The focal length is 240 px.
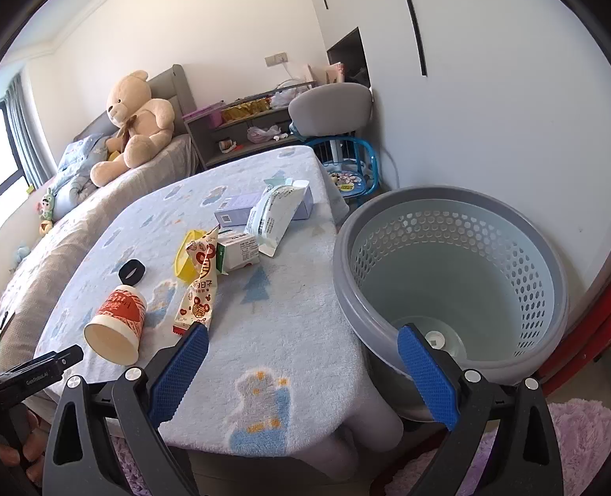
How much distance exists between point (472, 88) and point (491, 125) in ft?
0.275

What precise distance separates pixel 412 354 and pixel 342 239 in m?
0.158

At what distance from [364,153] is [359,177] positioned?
295mm

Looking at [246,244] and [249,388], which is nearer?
[249,388]

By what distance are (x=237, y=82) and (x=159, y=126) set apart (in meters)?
0.752

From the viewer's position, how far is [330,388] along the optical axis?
6.30 inches

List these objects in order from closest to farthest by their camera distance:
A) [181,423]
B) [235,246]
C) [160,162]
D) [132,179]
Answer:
[181,423] < [235,246] < [132,179] < [160,162]

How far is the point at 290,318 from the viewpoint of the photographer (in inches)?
8.65

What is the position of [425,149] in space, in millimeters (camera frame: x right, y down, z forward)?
(345, -287, 592)

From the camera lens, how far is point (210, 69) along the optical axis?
4.899 feet

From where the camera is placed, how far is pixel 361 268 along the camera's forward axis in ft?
0.953

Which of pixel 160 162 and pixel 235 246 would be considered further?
pixel 160 162

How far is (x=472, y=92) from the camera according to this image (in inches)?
11.75

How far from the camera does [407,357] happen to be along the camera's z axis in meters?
0.095

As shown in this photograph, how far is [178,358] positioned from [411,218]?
1.054 feet

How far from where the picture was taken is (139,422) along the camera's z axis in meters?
0.041

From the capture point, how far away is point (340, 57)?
54.60 inches

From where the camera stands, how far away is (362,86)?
82.1 cm

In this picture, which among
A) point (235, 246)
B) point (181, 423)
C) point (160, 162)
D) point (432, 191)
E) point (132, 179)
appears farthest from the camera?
point (160, 162)

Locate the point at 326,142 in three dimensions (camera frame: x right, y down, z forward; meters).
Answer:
(0.108, -0.548, 1.167)

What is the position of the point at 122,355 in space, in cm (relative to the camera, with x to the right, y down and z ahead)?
(-20.4, 11.7, 19.1)

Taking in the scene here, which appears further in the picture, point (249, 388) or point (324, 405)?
point (249, 388)

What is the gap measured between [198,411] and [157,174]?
1.332 m
